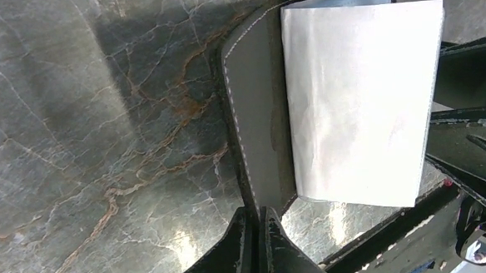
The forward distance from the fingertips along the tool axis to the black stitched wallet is 4 cm.
